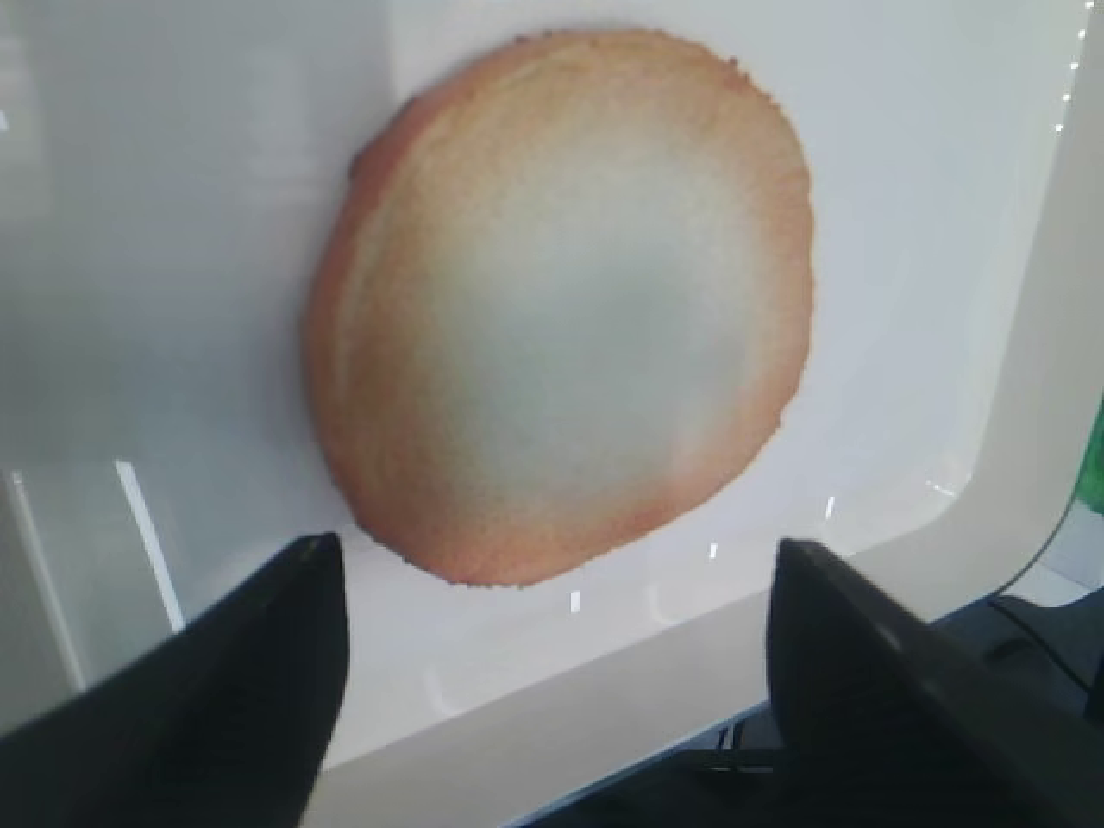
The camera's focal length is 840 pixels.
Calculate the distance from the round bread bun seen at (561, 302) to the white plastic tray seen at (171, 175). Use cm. Around 6.0 cm.
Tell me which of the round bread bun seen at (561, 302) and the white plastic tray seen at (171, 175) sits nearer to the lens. The white plastic tray.
